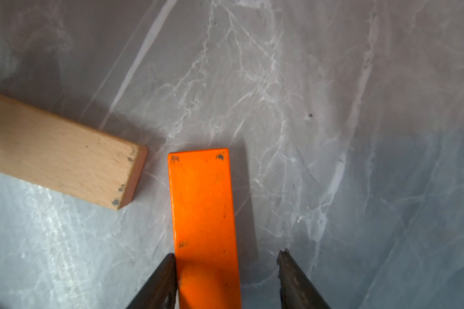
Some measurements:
(1) What's the sideways correction so the jaws line up with the orange block at (203, 209)? Use a full sentence.
Solution: The left-right offset of the orange block at (203, 209) with respect to the end effector is 1.3 cm to the left.
(2) Forward distance along the gripper's pointing direction, fingertips to the orange block at (203, 209)? Use a full sentence.
Solution: The along-axis distance from the fingertips to the orange block at (203, 209) works out to 0.9 cm.
(3) vertical gripper-frame offset to the orange block at (203, 209)? Use a full sentence.
Solution: The vertical component of the orange block at (203, 209)'s offset from the gripper axis, in the wrist image, is 2.4 cm up.
